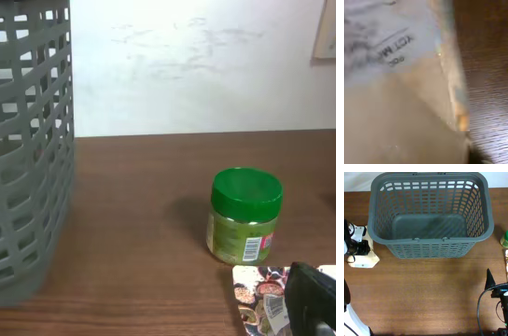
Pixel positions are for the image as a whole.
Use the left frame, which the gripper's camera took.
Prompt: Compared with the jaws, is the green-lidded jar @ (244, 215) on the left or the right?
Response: Right

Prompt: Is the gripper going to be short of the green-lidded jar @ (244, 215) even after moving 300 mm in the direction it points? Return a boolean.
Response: False

